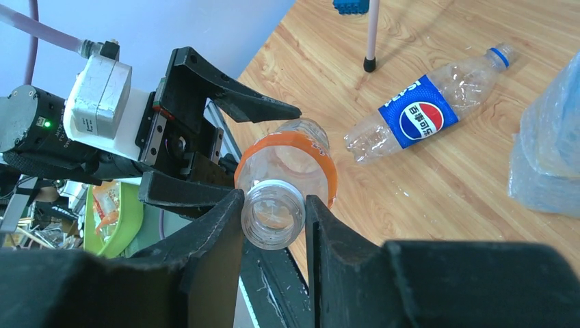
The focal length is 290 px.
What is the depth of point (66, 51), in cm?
58.8
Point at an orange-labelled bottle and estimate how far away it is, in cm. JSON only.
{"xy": [286, 170], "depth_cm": 15.8}
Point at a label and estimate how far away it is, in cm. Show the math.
Pixel: (417, 114)
Edges: (402, 91), (431, 134)
Span in pixels = √((431 - 402)² + (134 - 91)²) = 52 px
True span ≈ 7.0 cm
Depth = focal length × true span / span in pixels = 290 × 7.0 / 52 = 39.0 cm
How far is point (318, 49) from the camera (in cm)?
59.7
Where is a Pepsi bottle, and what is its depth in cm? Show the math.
Pixel: (450, 91)
Edges: (420, 78), (445, 127)
Span in pixels = √((445 - 420)² + (127 - 78)²) = 55 px
True span ≈ 7.4 cm
Depth = focal length × true span / span in pixels = 290 × 7.4 / 55 = 39.0 cm
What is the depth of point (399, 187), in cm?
41.3
